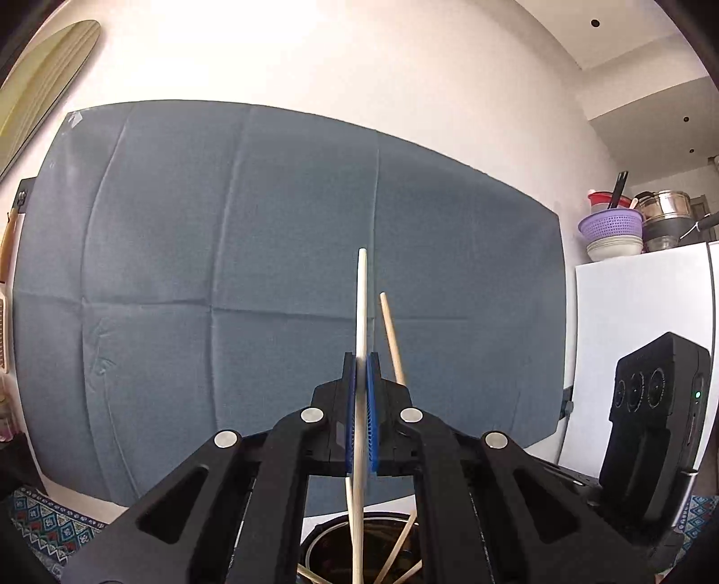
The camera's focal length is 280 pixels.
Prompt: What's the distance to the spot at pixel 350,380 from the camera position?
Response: It's roughly 102 millimeters from the lens.

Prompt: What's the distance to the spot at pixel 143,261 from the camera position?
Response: It's roughly 261 millimeters from the lens.

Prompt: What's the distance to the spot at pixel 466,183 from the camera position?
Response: It's roughly 475 millimeters from the lens.

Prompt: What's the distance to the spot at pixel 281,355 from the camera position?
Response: It's roughly 319 millimeters from the lens.

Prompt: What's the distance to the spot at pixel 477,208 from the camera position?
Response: It's roughly 480 millimeters from the lens.

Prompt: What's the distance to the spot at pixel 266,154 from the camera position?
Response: It's roughly 334 millimeters from the lens.

